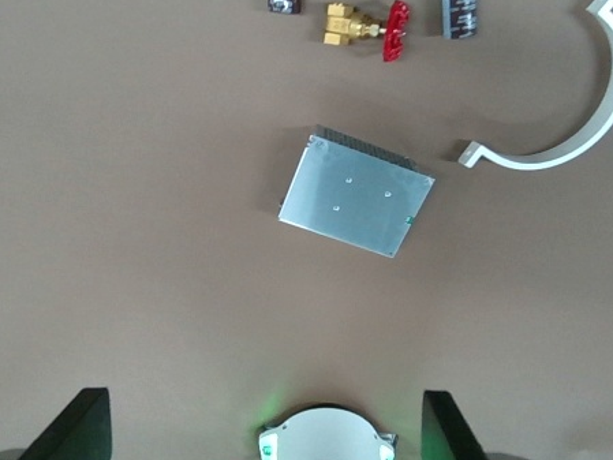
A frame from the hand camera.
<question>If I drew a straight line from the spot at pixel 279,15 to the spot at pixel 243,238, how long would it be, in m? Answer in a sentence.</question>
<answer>The vector from the spot at pixel 279,15 to the spot at pixel 243,238 has a length of 0.242 m.</answer>
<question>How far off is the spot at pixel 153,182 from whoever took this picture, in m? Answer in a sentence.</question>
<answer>Seen from the camera, the spot at pixel 153,182 lies at a depth of 0.569 m.</answer>
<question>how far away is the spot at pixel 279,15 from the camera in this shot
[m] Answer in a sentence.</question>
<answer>The image puts the spot at pixel 279,15 at a depth of 0.486 m.</answer>
